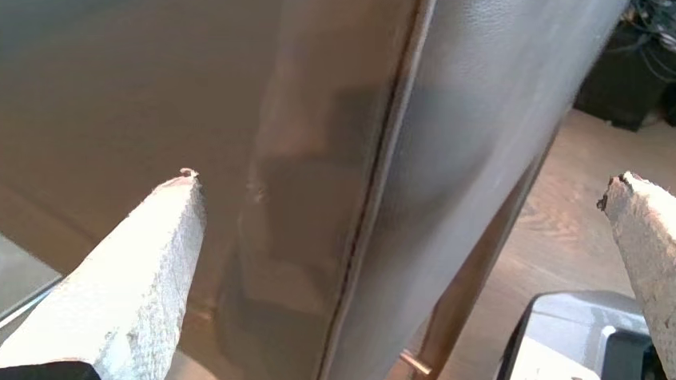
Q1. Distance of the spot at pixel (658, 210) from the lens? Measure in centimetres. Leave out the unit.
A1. 10.9

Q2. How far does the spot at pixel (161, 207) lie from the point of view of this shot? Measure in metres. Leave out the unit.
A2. 0.119

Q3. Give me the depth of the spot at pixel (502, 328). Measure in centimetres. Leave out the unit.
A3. 89.2

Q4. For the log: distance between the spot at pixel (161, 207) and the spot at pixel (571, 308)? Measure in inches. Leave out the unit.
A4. 23.1

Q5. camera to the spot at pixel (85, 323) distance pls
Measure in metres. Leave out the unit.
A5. 0.087

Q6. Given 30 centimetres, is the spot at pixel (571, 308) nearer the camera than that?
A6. nope

